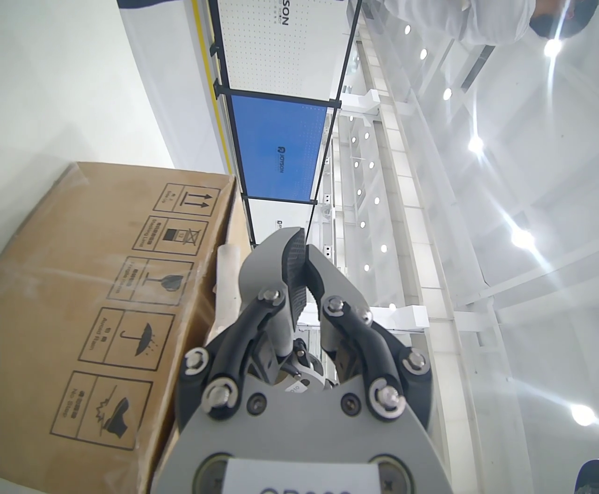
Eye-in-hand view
Q1. Need depth of point <281, 40> from the camera. Report lengths in meters. Answer in JSON.
A1. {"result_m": 1.70}

Q2. Quick check: how far is point <281, 40> from point <345, 443>? Report lengths in meters. Answer in JSON.
A2. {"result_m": 2.37}

Q3. Find the depth of point <345, 443>. Report lengths in meters. Answer in JSON.
A3. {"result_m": 0.05}

Q4. Depth of point <198, 102> from the viewer? Report lengths in meters. Answer in JSON.
A4. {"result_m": 1.74}

